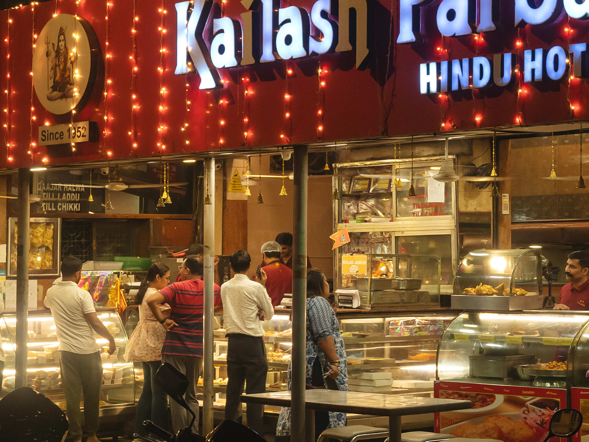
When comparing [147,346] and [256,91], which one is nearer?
[256,91]

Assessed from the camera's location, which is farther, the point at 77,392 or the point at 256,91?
the point at 77,392

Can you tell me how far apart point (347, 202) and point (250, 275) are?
1.93 meters

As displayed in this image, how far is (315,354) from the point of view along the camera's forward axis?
11249mm

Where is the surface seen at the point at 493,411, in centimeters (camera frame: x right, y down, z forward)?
(180, 173, 1012)

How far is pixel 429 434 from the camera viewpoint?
463 inches

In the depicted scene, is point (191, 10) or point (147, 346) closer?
point (191, 10)

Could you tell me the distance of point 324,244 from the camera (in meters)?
19.9

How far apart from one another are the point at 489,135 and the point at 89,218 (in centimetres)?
824

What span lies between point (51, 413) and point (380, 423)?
6.78 metres

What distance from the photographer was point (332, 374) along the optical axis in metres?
11.1

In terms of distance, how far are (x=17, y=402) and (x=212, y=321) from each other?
12.9ft

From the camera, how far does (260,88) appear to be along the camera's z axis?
9.24 meters

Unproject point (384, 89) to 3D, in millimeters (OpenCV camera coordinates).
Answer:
(665, -968, 8319)

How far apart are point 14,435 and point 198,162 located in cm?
578

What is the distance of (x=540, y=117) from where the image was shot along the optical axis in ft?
24.1

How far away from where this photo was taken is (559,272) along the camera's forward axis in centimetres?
1548

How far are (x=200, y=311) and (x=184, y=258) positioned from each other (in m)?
2.41

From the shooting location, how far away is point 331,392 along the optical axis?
9.08 metres

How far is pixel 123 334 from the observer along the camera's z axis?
1394cm

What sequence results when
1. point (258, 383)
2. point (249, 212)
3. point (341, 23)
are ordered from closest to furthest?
point (341, 23) → point (258, 383) → point (249, 212)

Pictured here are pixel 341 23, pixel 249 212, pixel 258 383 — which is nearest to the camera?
pixel 341 23

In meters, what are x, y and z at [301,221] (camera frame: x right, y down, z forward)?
(0.06, 0.01, 8.81)
